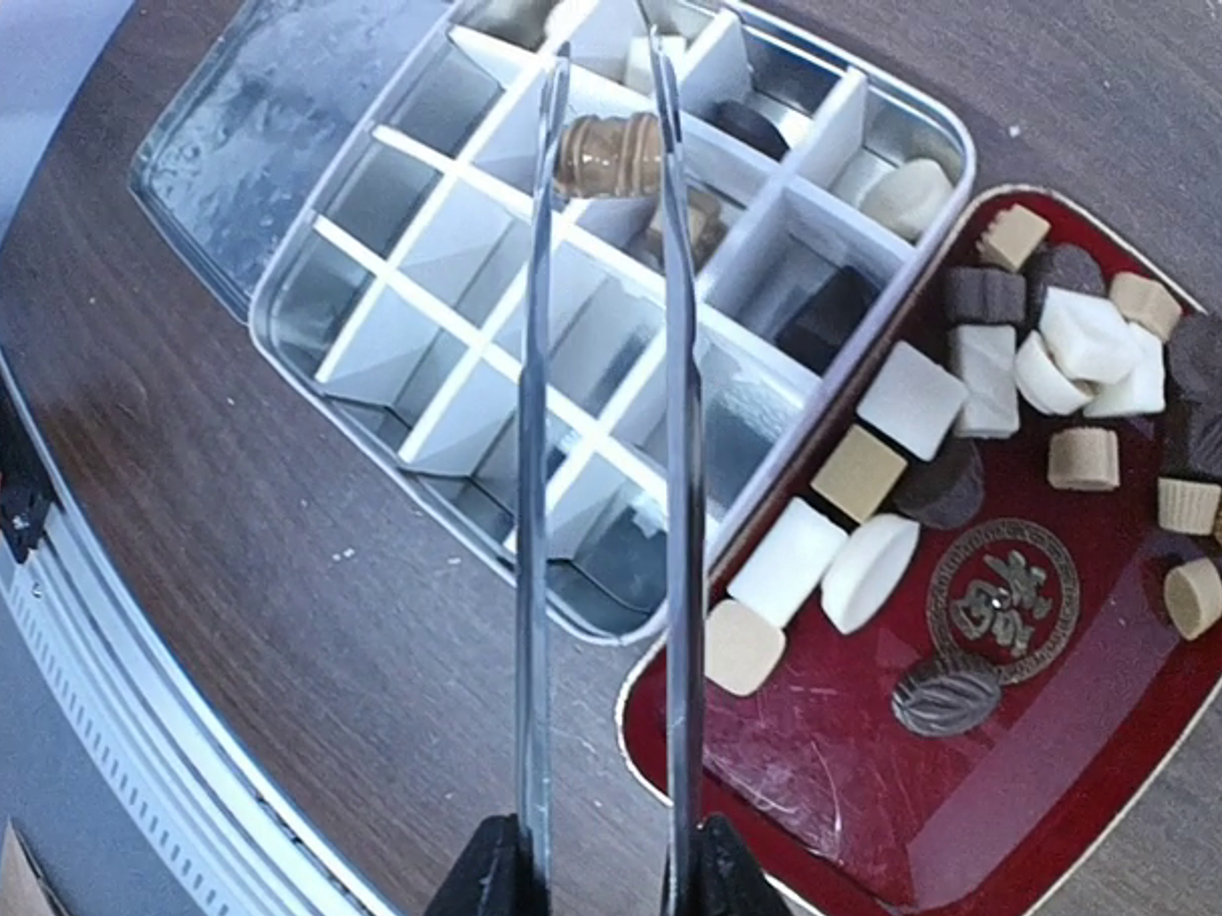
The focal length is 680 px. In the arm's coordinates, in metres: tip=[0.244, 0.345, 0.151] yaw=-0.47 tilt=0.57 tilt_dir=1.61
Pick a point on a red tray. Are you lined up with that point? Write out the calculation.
Red tray: at (923, 844)
Where the gripper would land: (721, 674)
Offset right in the picture ≈ 0.072 m
Offset up in the picture ≈ -0.069 m
Picture right, in the arm's axes = (cos(yaw), sin(yaw)) = (cos(-0.47), sin(-0.47)) = (0.892, -0.453)
Picture up, in the arm's axes = (-sin(yaw), cos(yaw)) = (0.453, 0.892)
Move = offset right × picture right + offset up × picture up = 0.072 × (0.892, -0.453) + (-0.069) × (0.453, 0.892) = (0.033, -0.094) m
Target = tip + move = (0.244, 0.345) + (0.033, -0.094) = (0.277, 0.251) m
Length of the move = √(0.033² + (-0.094)²) = 0.100 m
Lined up (within 0.02 m)? 0.100 ≥ 0.02, so no
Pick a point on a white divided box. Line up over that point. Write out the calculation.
White divided box: at (387, 311)
Where the gripper would land: (721, 674)
Offset right in the picture ≈ -0.100 m
Offset up in the picture ≈ 0.121 m
Picture right, in the arm's axes = (cos(yaw), sin(yaw)) = (cos(-0.47), sin(-0.47)) = (0.892, -0.453)
Picture up, in the arm's axes = (-sin(yaw), cos(yaw)) = (0.453, 0.892)
Move = offset right × picture right + offset up × picture up = -0.100 × (0.892, -0.453) + 0.121 × (0.453, 0.892) = (-0.034, 0.153) m
Target = tip + move = (0.244, 0.345) + (-0.034, 0.153) = (0.210, 0.498) m
Length of the move = √((-0.034)² + 0.153²) = 0.157 m
Lined up before the move (within 0.02 m)? 0.157 ≥ 0.02, so no
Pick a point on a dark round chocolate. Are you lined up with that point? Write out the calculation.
Dark round chocolate: at (945, 695)
Where the gripper would land: (721, 674)
Offset right in the picture ≈ 0.073 m
Offset up in the picture ≈ -0.008 m
Picture right, in the arm's axes = (cos(yaw), sin(yaw)) = (cos(-0.47), sin(-0.47)) = (0.892, -0.453)
Picture up, in the arm's axes = (-sin(yaw), cos(yaw)) = (0.453, 0.892)
Move = offset right × picture right + offset up × picture up = 0.073 × (0.892, -0.453) + (-0.008) × (0.453, 0.892) = (0.061, -0.040) m
Target = tip + move = (0.244, 0.345) + (0.061, -0.040) = (0.305, 0.305) m
Length of the move = √(0.061² + (-0.040)²) = 0.073 m
Lined up (within 0.02 m)? 0.073 ≥ 0.02, so no
